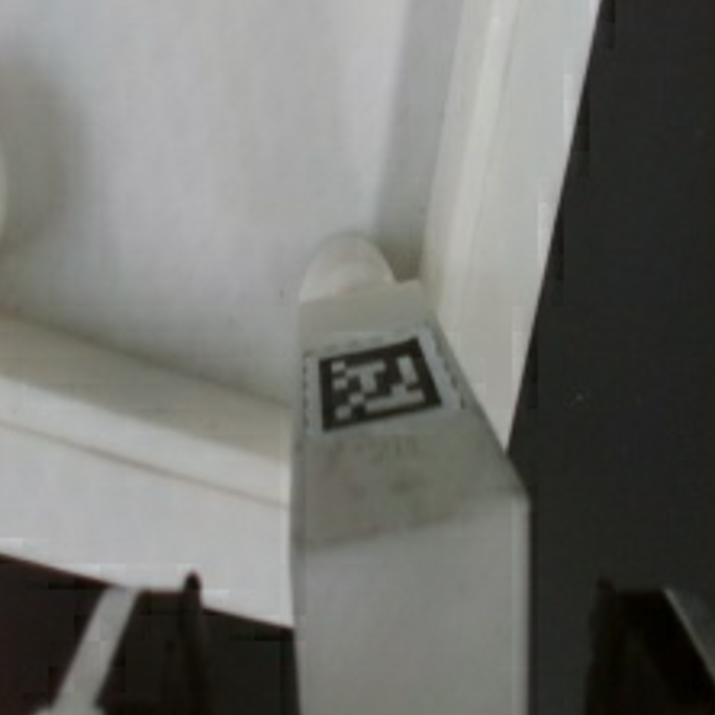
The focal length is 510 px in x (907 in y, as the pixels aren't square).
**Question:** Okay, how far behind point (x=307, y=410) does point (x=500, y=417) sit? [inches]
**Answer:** 2.1

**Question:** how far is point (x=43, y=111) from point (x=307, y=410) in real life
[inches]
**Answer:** 3.9

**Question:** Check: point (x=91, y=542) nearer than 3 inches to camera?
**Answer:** No

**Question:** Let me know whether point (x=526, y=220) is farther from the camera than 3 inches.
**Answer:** Yes

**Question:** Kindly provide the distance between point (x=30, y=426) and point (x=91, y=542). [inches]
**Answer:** 0.9

